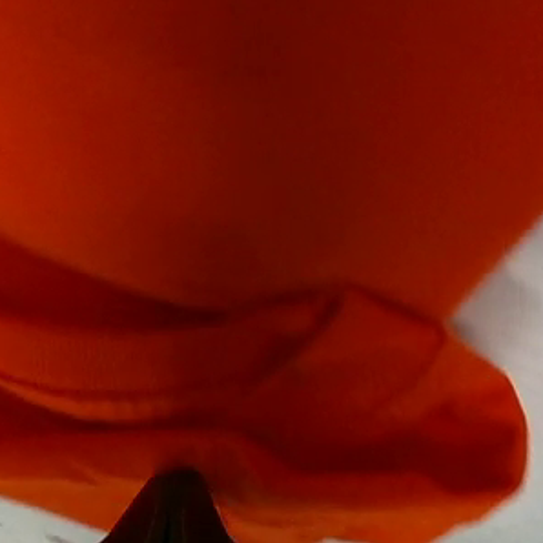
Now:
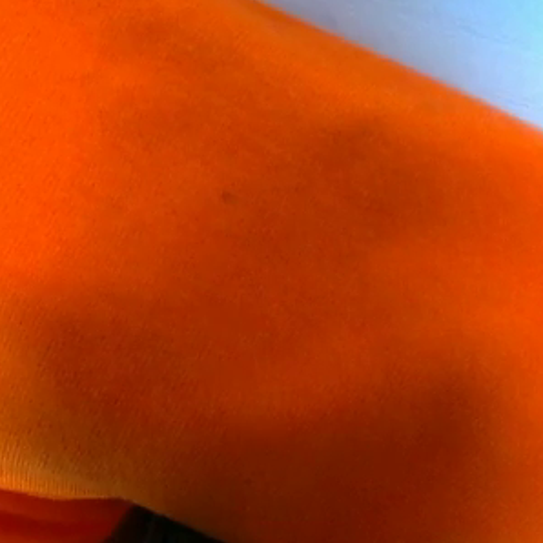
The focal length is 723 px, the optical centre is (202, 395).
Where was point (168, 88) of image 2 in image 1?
out of view
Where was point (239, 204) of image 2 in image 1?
out of view
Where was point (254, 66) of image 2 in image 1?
out of view
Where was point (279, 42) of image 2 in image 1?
out of view
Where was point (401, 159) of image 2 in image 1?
out of view
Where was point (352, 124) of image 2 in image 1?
out of view
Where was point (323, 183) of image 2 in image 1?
out of view
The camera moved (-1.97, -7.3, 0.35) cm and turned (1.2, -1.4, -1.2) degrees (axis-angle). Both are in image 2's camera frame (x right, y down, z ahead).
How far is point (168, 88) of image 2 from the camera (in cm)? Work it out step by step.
In image 1: out of view, so can't triangulate
Estimated depth ≈ 8.6 cm
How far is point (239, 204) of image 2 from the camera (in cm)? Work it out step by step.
In image 1: out of view, so can't triangulate
Estimated depth ≈ 8.7 cm
